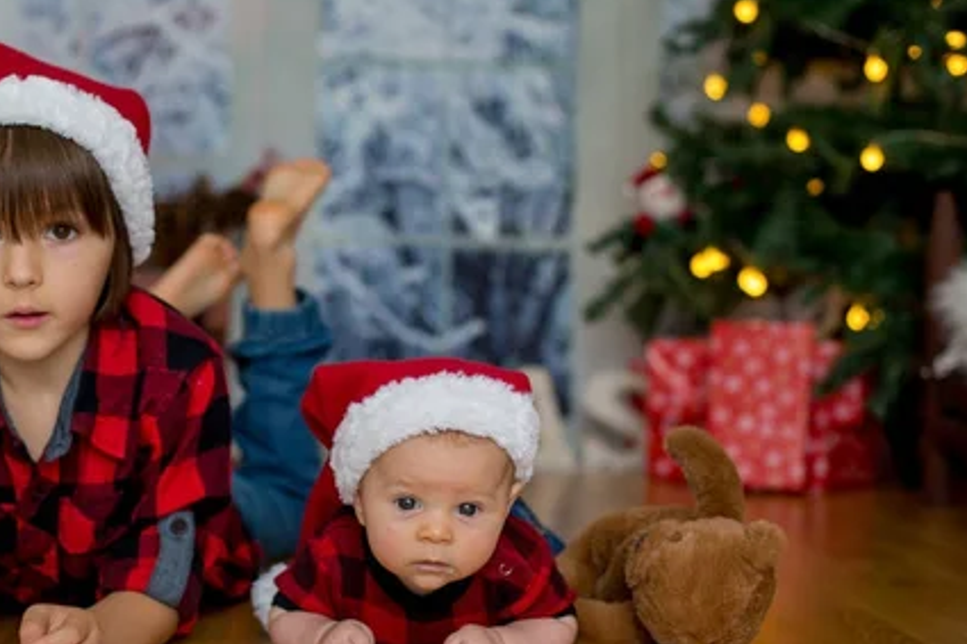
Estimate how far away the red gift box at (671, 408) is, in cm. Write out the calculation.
Opposite edges: (677, 337), (674, 482)
Actual size: about 31.2 cm
Size in pixels = sqrt((677 - 674)^2 + (482 - 337)^2) = 145 px
Focal length: about 1580 px
Depth = focal length * actual size / size in pixels = 1580 * 31.2 / 145 = 340.0 cm
